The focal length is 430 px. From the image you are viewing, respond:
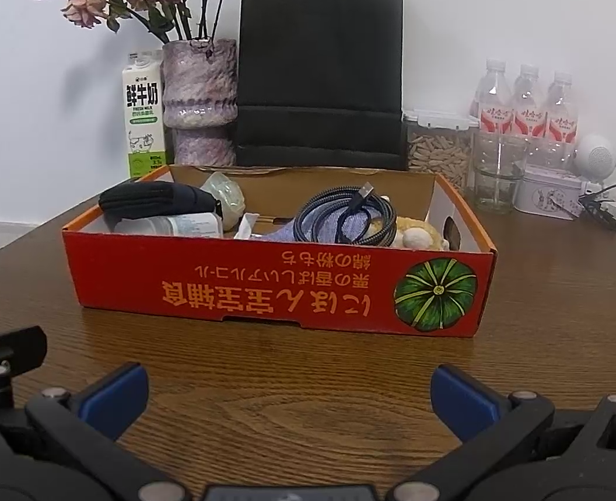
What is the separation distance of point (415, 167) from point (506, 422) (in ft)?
1.94

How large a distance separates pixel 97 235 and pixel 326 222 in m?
0.20

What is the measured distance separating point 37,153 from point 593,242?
113.2 centimetres

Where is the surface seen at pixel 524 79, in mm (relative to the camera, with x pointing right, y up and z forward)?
(361, 285, 618)

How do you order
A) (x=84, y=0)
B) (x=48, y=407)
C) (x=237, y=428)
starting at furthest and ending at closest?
(x=84, y=0) → (x=237, y=428) → (x=48, y=407)

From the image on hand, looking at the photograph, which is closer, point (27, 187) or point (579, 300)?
point (579, 300)

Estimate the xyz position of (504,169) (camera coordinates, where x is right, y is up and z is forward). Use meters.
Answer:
(0.294, 0.123, 0.596)

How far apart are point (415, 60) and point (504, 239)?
14.01 inches

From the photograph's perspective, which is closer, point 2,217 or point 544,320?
point 544,320

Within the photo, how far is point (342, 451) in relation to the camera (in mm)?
211

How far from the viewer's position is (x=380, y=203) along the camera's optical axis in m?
0.37

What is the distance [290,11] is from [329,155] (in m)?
0.23

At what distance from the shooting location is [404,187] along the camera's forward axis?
19.16 inches

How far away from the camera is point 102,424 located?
3.77 inches

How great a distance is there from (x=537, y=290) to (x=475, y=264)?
145 millimetres

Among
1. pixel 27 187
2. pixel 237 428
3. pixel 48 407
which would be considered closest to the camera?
pixel 48 407

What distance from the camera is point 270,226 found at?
509 millimetres

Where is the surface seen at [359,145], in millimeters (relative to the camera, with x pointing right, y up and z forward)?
(77, 156, 630)

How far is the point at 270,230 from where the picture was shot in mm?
501

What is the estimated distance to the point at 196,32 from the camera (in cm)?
64.5

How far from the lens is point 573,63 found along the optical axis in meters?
0.60

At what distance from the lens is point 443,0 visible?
0.61 metres
